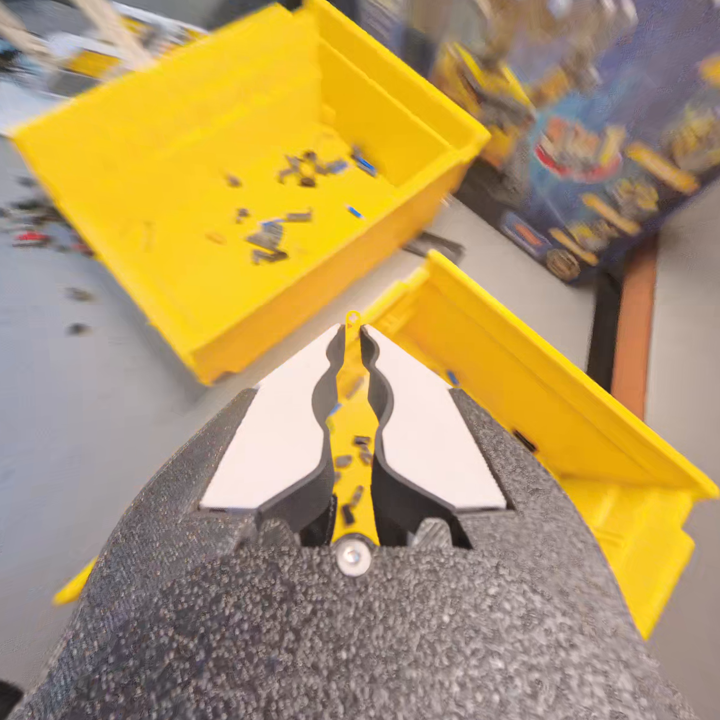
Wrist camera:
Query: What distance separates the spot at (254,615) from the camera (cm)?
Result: 4.5 cm
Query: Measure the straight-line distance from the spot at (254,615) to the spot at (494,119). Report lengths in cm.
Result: 34.4 cm
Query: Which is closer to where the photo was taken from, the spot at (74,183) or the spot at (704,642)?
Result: the spot at (704,642)
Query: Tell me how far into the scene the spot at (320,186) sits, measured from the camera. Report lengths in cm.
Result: 33.9 cm
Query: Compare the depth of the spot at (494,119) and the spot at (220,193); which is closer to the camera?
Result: the spot at (494,119)
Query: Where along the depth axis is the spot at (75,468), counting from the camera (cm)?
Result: 24.7 cm
